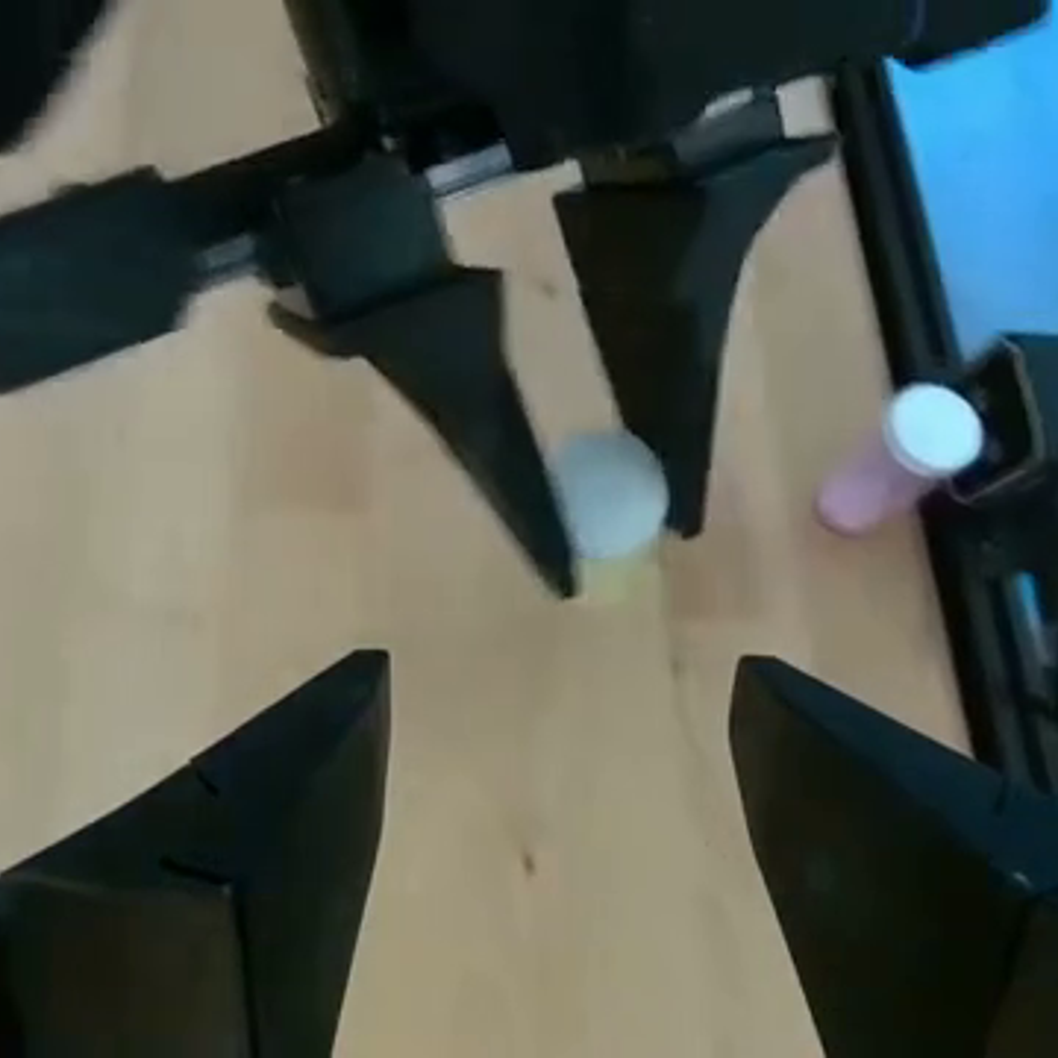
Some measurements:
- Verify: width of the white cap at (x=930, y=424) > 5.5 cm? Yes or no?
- no
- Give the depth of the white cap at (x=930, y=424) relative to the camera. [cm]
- 27.3 cm
